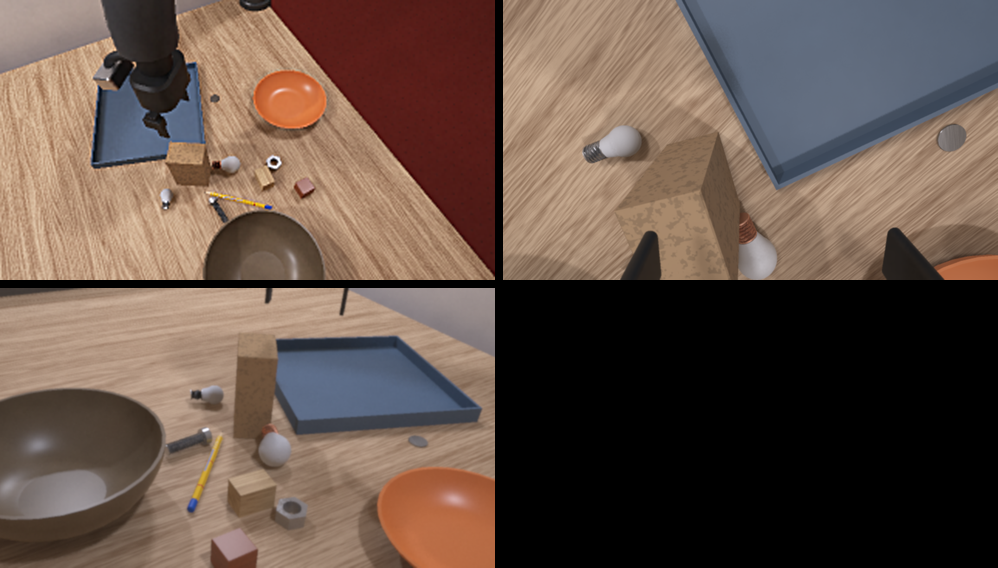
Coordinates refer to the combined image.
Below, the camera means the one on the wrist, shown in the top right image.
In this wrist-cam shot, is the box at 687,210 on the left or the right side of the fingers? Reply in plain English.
With the gripper as reference, the box at 687,210 sits to the left.
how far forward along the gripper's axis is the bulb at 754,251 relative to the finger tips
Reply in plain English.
The bulb at 754,251 lies ahead of the gripper tips, along the gripper axis, by 10.8 centimeters.
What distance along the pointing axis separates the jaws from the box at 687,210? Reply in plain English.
Counting only the direction the gripper points, the box at 687,210 is ahead of the jaw tips by 3.7 centimeters.
